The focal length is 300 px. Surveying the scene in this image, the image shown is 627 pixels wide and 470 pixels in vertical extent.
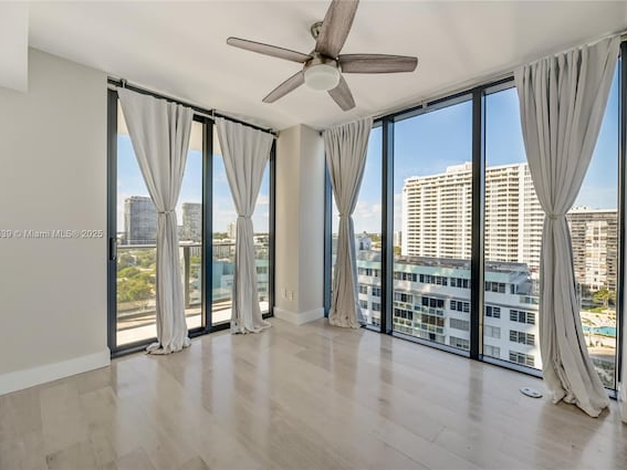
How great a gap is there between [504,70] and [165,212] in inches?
132

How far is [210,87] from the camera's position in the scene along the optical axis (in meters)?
2.89

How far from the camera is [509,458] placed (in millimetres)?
1573

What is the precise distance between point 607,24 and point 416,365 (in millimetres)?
2855

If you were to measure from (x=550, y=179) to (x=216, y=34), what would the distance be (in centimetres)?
267

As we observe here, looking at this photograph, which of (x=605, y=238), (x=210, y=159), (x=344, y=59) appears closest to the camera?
(x=344, y=59)

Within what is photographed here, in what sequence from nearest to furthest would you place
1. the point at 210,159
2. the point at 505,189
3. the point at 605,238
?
the point at 605,238, the point at 505,189, the point at 210,159

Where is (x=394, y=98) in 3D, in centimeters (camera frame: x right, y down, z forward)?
(85, -143, 311)

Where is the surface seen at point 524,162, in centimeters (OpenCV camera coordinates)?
(180, -62, 252)

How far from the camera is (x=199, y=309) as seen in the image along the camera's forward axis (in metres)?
3.46

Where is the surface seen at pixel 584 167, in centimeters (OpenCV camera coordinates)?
(193, -48, 210)

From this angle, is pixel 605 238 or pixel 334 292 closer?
pixel 605 238

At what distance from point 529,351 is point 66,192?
161 inches

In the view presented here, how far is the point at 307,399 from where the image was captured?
2.13 meters

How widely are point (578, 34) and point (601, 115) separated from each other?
0.58 metres

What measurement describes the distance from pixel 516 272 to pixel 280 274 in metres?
2.70

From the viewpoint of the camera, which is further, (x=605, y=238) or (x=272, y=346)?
(x=272, y=346)

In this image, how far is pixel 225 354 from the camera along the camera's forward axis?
2890mm

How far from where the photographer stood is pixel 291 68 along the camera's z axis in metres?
2.52

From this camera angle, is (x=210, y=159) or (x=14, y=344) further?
(x=210, y=159)

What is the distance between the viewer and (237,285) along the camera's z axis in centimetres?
358

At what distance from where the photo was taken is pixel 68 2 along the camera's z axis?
183 cm

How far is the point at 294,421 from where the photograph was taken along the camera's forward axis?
1881 mm
